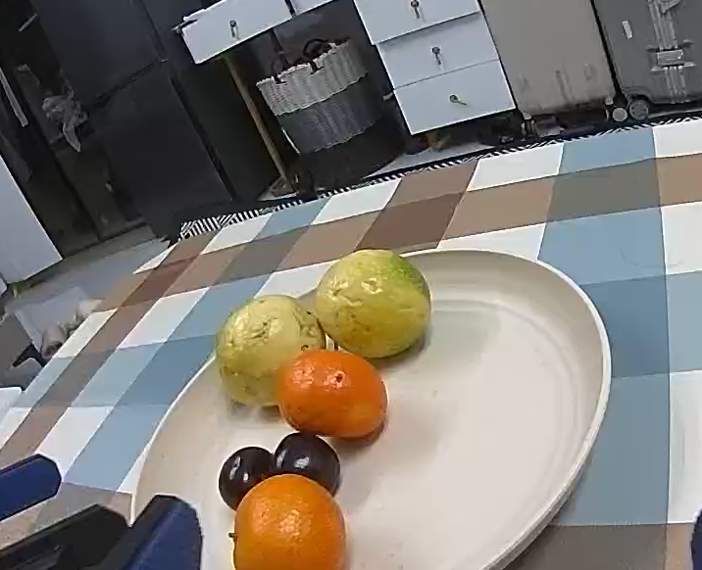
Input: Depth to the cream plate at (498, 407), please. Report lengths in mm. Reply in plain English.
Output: In this image, the depth of the cream plate at (498, 407) is roughly 214 mm.
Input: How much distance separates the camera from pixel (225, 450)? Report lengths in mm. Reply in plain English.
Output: From the lens, pixel (225, 450) is about 268 mm away.
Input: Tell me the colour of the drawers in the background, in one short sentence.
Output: The drawers are white.
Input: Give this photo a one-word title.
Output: Fruit
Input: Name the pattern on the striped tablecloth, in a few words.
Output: It's checked, not striped.
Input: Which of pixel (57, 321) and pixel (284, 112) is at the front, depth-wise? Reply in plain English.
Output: Depth-wise, of pixel (57, 321) and pixel (284, 112), the nearer is pixel (284, 112).
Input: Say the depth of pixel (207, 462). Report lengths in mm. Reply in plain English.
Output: Measured from the camera, pixel (207, 462) is 262 mm away.
